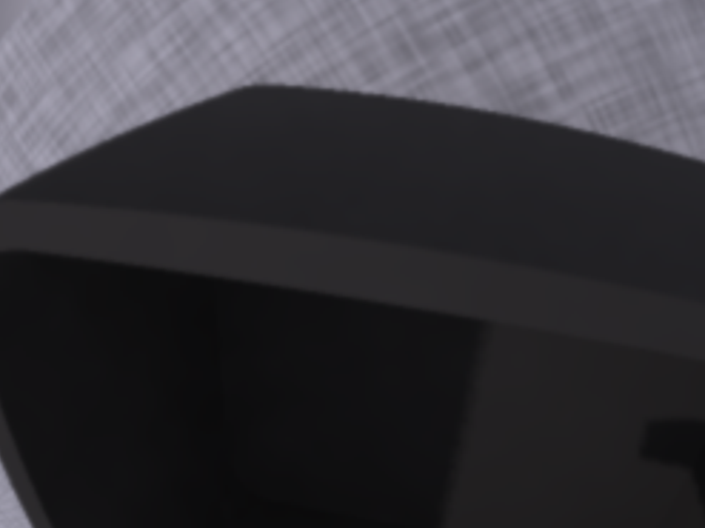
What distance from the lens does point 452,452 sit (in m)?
0.162

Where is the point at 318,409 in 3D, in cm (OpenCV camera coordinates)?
(-1.1, 4.2, 16.6)

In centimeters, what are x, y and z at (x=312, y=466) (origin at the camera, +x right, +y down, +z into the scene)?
(-1.4, 6.4, 17.7)

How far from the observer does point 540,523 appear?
0.549 feet

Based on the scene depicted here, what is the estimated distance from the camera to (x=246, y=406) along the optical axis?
0.172 m

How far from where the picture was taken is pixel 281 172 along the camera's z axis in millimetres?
69

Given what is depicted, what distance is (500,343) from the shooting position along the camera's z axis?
14.4 cm

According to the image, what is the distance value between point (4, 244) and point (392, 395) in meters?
0.117

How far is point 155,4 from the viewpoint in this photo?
130mm

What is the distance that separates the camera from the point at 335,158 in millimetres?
76

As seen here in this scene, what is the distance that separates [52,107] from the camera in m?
0.148

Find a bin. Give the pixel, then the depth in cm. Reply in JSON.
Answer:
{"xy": [401, 432], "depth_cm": 16.3}

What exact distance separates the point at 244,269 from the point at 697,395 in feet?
0.445
